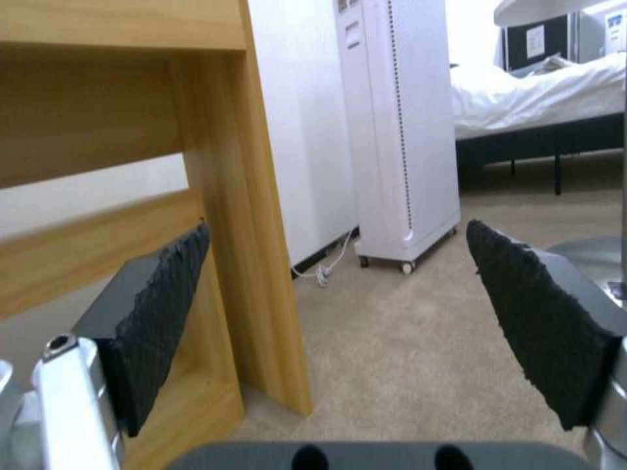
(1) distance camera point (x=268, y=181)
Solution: 684 millimetres.
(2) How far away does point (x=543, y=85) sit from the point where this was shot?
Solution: 1706 millimetres.
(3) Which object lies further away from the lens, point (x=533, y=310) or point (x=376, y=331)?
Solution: Point (x=376, y=331).
